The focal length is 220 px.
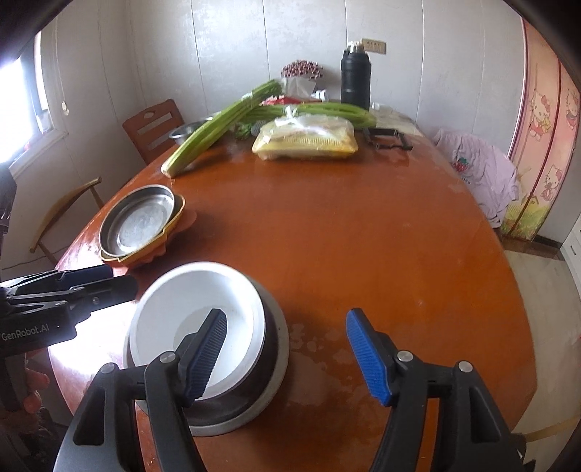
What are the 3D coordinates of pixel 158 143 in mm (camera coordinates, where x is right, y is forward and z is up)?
(-728, 987, 622)

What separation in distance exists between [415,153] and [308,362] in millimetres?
548

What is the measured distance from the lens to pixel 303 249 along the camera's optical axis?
26.5cm

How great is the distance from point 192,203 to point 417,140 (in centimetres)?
64.5

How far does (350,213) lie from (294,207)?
82 millimetres

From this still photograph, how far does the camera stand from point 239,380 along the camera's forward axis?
0.378 ft

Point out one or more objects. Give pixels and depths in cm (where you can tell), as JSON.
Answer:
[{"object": "Hello Kitty screen", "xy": [545, 145]}, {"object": "round wooden table", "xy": [363, 254], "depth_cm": 25.4}, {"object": "black thermos", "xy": [355, 78], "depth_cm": 51.9}]

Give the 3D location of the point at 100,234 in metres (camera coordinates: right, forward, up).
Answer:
(-0.283, 0.248, 0.030)

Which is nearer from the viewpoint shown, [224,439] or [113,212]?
[224,439]

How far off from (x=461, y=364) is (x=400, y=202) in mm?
312

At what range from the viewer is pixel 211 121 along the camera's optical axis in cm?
43.3

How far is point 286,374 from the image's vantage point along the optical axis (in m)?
0.171

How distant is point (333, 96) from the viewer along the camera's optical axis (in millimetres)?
913

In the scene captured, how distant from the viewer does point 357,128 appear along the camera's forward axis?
21.18 inches

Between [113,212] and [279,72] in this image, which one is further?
[279,72]

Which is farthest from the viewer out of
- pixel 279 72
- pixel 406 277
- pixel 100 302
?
pixel 279 72

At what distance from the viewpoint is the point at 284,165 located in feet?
1.377

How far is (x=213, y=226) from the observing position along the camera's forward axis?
1.006 feet
